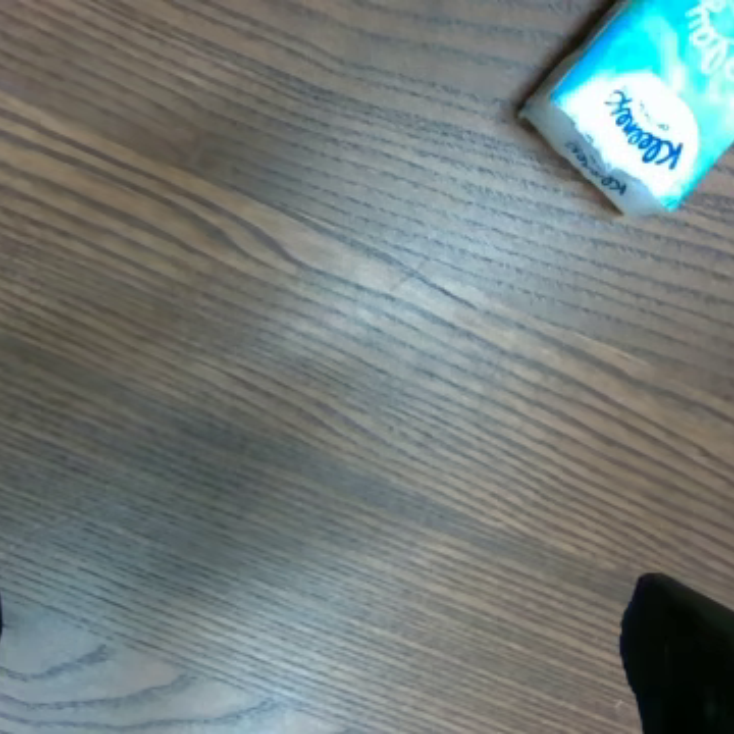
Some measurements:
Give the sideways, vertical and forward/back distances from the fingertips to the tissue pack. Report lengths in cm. Right 10.4 cm; up 6.2 cm; forward 13.3 cm
